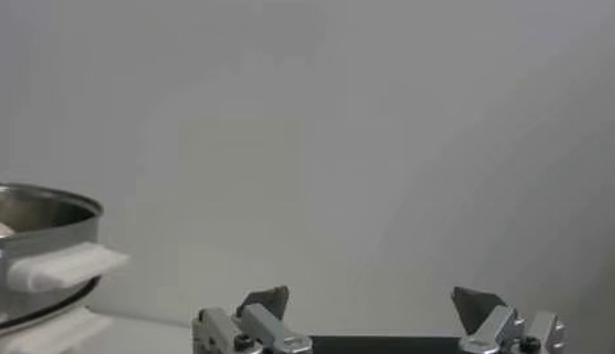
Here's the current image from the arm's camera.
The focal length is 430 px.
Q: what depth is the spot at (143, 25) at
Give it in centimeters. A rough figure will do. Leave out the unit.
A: 69
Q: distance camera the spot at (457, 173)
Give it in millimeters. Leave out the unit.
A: 644
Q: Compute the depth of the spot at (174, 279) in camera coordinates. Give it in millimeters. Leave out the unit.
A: 724
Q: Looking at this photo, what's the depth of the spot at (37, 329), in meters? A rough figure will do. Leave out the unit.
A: 0.37
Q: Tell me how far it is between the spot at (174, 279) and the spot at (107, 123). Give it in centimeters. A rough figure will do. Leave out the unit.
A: 27
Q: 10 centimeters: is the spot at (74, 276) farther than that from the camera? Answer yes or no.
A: yes
